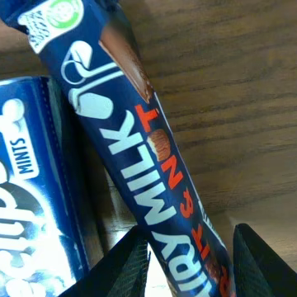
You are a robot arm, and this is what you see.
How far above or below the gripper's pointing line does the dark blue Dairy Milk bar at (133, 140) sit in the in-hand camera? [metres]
0.043 metres up.

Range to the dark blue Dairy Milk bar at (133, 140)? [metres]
0.071 metres.

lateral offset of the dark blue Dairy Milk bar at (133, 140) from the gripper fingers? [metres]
0.014 metres to the left.

